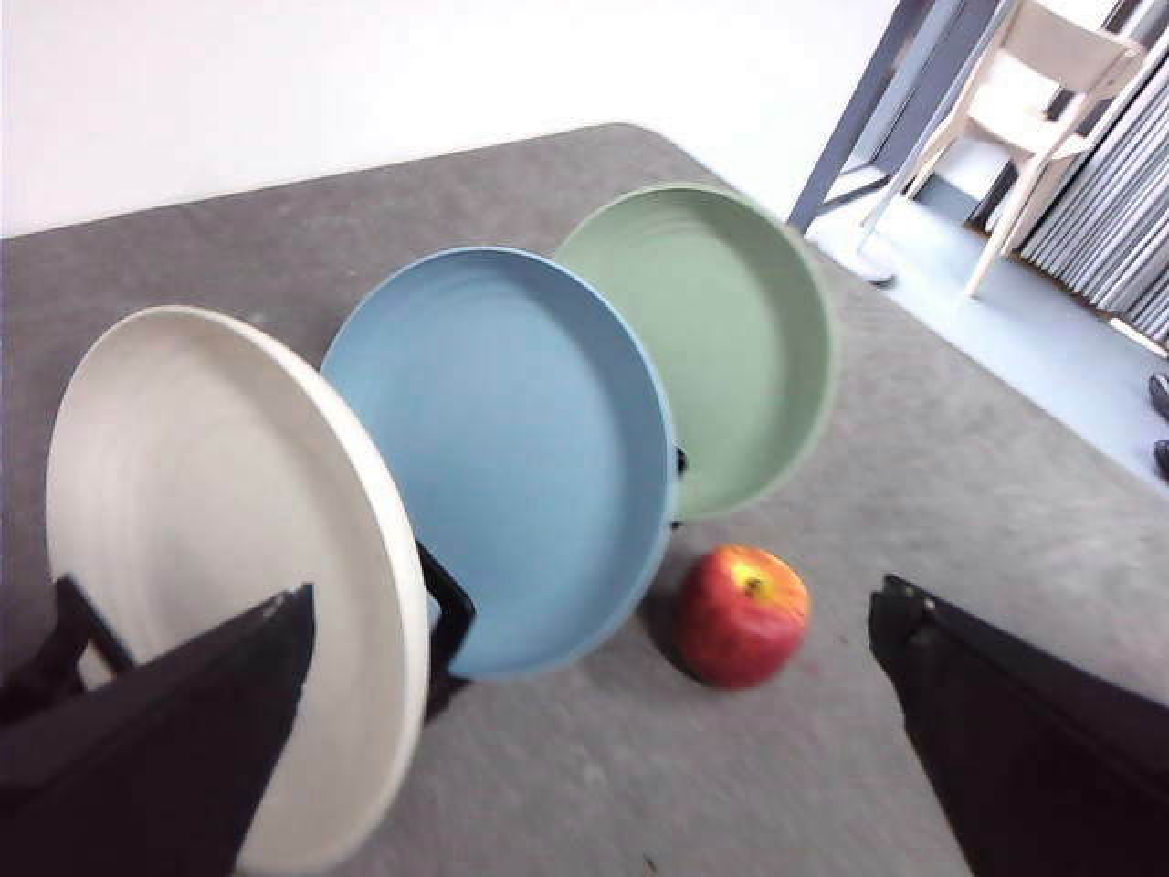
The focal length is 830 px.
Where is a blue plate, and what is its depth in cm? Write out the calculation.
Pixel: (508, 401)
Opposite edges: (438, 254), (604, 639)
Size in pixels = sqrt((604 - 438)**2 + (639 - 254)**2) = 419 px
Actual size ~ 19.8 cm
Distance from the camera = focal length * actual size / size in pixels = 830 * 19.8 / 419 = 39.2 cm
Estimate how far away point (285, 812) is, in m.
0.303
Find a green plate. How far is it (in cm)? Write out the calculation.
Pixel: (716, 287)
Opposite edges: (649, 188), (786, 477)
Size in pixels = sqrt((786 - 649)**2 + (477 - 188)**2) = 320 px
Actual size ~ 18.8 cm
Distance from the camera = focal length * actual size / size in pixels = 830 * 18.8 / 320 = 48.8 cm
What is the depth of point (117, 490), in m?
0.349
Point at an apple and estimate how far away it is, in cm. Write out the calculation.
Pixel: (744, 603)
Opposite edges: (724, 685), (758, 549)
Size in pixels = sqrt((758 - 724)**2 + (685 - 549)**2) = 140 px
Actual size ~ 7.6 cm
Distance from the camera = focal length * actual size / size in pixels = 830 * 7.6 / 140 = 45.1 cm
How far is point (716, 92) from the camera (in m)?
1.105
